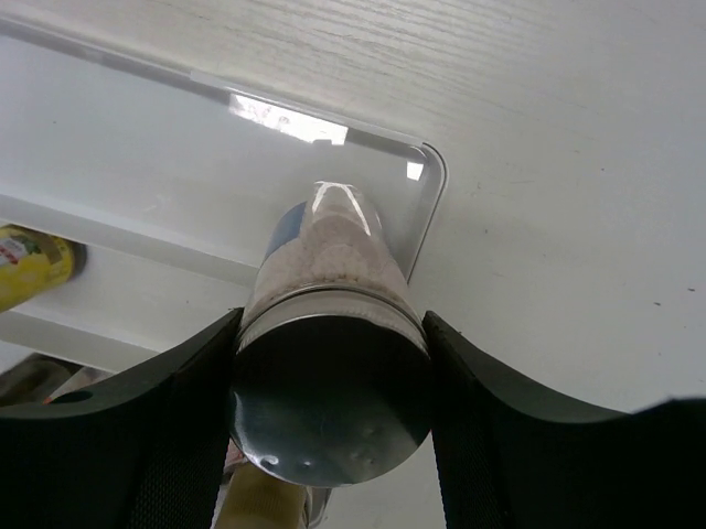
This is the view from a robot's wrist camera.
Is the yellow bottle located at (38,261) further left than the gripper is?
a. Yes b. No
a. Yes
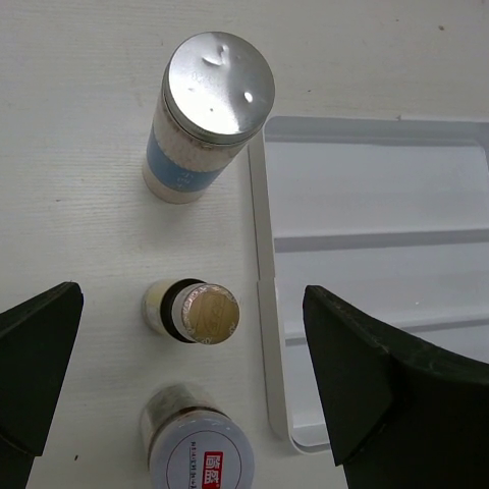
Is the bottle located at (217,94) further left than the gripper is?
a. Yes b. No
b. No
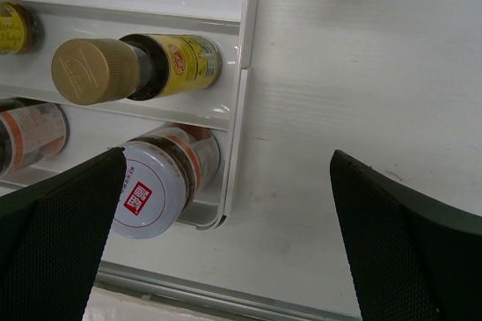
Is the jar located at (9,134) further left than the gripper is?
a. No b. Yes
b. Yes
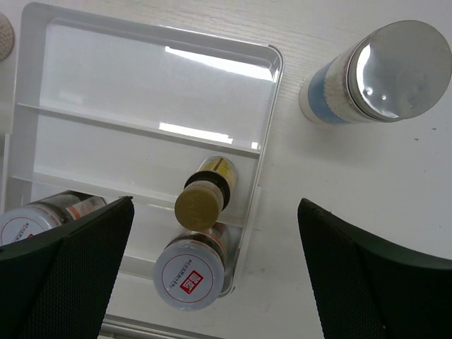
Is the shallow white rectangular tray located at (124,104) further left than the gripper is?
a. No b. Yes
b. Yes
